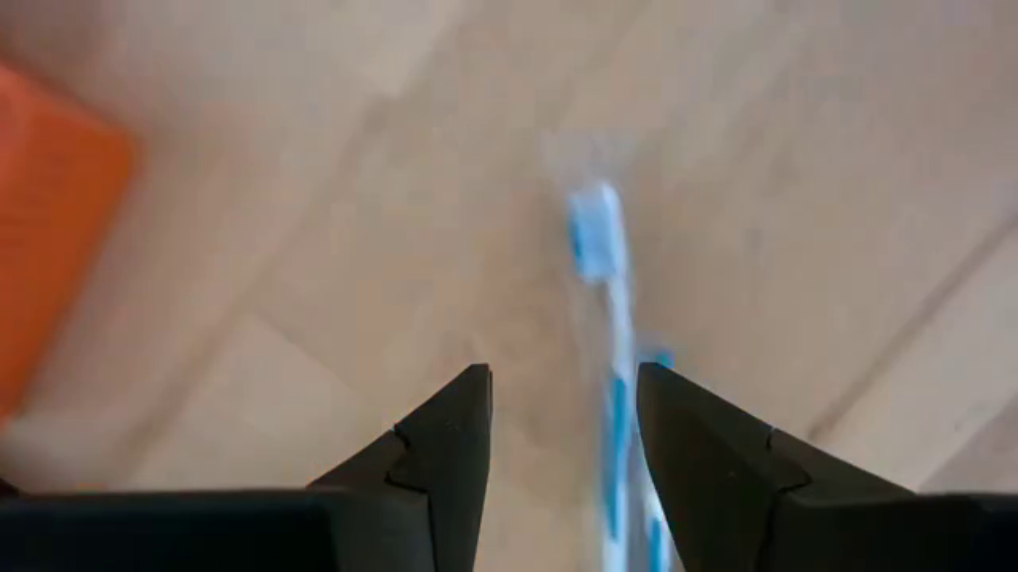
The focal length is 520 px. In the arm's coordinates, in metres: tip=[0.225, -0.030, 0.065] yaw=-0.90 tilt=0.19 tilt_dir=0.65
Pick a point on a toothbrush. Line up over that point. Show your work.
Toothbrush: pixel (598, 253)
Where the gripper would land: (541, 310)
Gap right in the image ≈ 0.020 m
Gap up in the image ≈ 0.021 m
Image right, in the arm's axes = (cos(yaw), sin(yaw)) = (cos(-0.90), sin(-0.90)) = (0.622, -0.783)
Image up, in the arm's axes = (-sin(yaw), cos(yaw)) = (0.783, 0.622)
Move = gap right * image right + gap up * image up = 0.020 * (0.622, -0.783) + 0.021 * (0.783, 0.622) = (0.029, -0.003) m
Target = tip + move = (0.225, -0.030) + (0.029, -0.003) = (0.254, -0.033) m
Length of the move = sqrt(0.029^2 + (-0.003)^2) = 0.029 m
Already lined up (within 0.02 m)? 0.029 >= 0.02, so no
